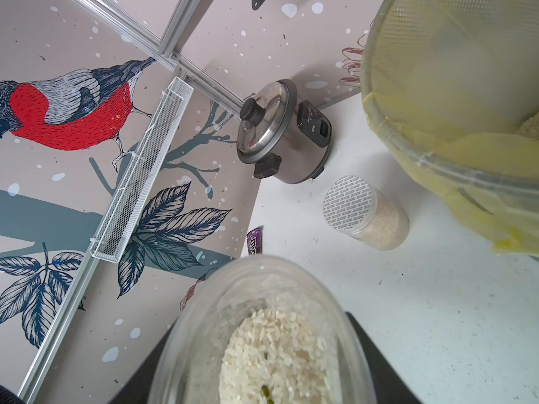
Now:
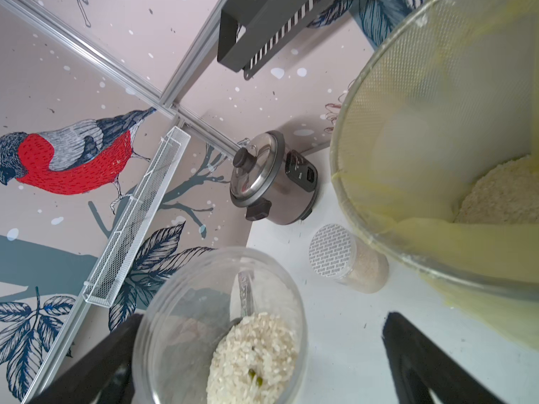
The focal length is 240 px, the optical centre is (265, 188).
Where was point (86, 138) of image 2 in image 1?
[82, 90]
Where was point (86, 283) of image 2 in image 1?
[93, 240]
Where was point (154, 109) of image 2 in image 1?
[153, 60]
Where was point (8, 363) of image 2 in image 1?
[23, 313]
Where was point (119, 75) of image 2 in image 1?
[113, 19]
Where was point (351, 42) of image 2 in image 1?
out of view
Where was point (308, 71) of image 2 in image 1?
[325, 7]
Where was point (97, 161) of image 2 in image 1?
[96, 115]
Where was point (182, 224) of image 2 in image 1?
[188, 184]
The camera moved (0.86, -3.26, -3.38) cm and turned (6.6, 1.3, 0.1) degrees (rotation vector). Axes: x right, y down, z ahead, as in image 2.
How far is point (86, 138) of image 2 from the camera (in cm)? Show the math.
Match in image 1: (82, 90)
Lens distortion: small, but non-square pixels can throw off triangulation
Estimated depth: about 63.9 cm
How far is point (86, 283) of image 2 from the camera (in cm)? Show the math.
Match in image 1: (93, 240)
Lens distortion: small, but non-square pixels can throw off triangulation
Estimated depth: about 55.5 cm
